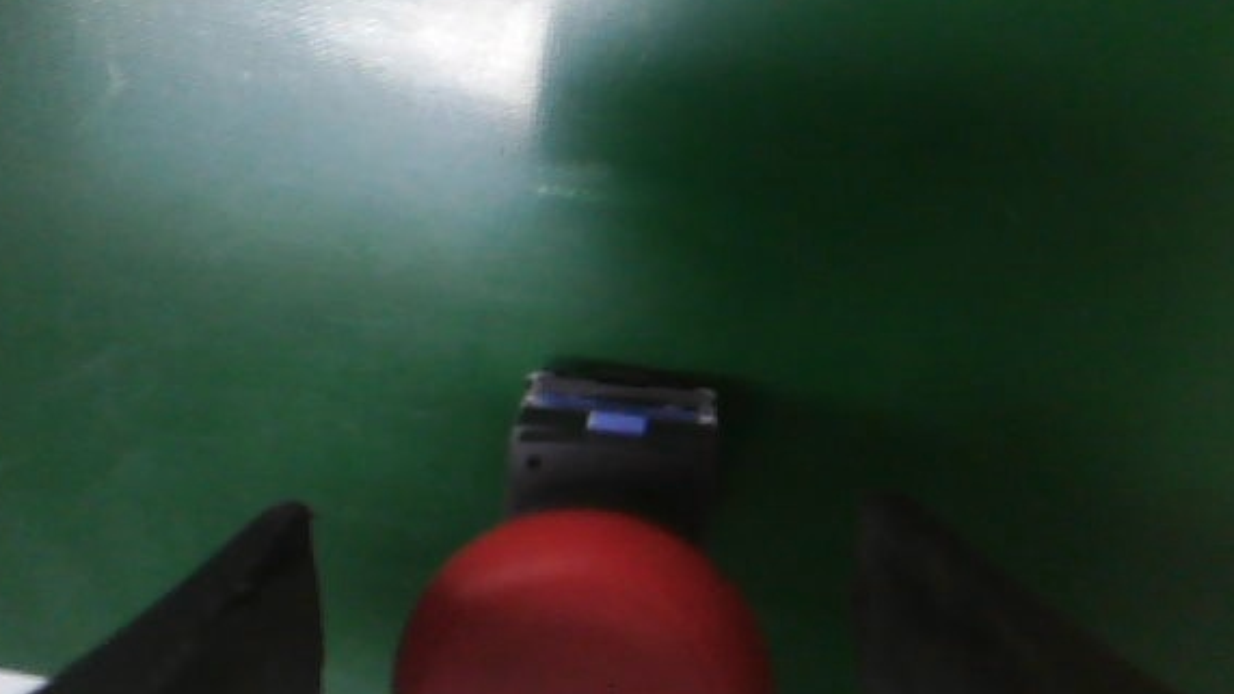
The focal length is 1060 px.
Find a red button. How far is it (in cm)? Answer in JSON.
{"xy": [582, 688], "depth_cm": 11.7}
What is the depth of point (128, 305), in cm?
18.0
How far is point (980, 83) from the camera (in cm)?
16.6
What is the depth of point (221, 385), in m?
0.181
